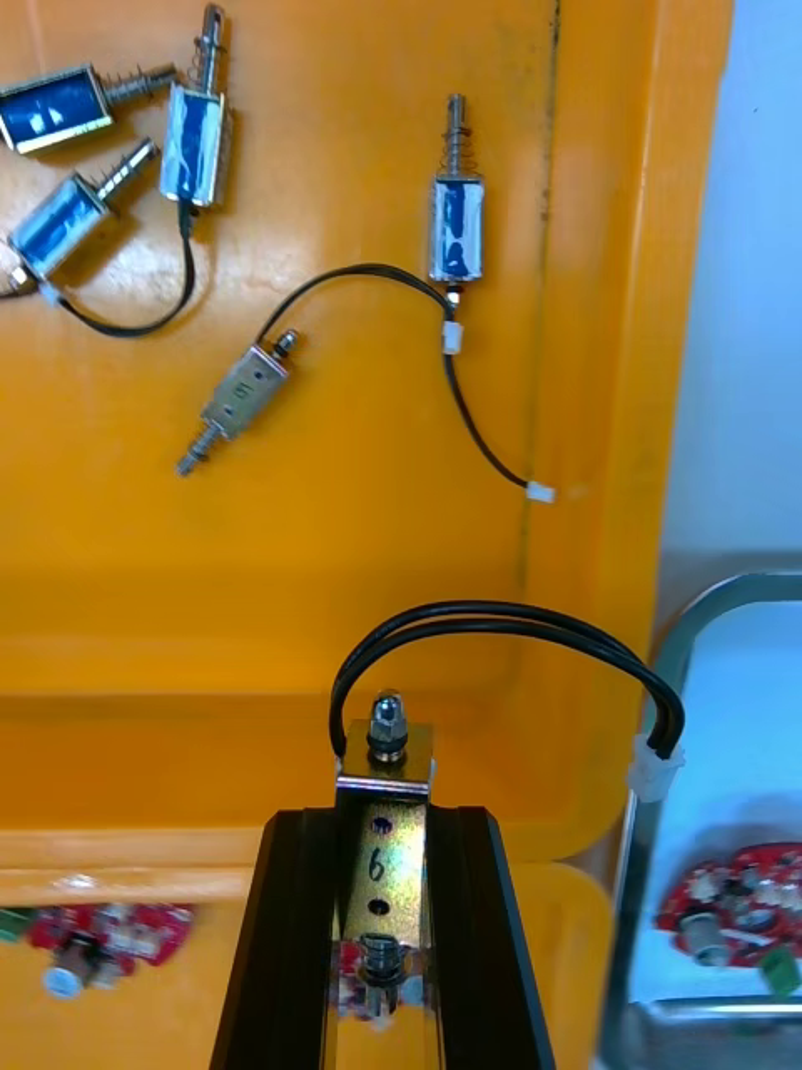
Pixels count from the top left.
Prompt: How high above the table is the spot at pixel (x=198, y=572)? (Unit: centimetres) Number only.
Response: 0.0

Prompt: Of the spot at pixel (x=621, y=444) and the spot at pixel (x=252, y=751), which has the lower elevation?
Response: spot at pixel (x=252, y=751)

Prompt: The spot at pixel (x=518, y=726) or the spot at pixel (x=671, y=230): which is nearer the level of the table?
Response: spot at pixel (x=518, y=726)

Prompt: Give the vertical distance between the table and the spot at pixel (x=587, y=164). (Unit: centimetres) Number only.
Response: 2.9

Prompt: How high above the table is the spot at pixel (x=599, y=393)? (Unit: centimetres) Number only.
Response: 5.5

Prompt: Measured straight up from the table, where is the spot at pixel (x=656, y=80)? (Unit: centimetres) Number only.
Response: 6.5

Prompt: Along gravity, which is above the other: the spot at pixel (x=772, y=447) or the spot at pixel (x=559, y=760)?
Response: spot at pixel (x=559, y=760)

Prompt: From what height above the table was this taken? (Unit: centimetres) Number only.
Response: 22.4

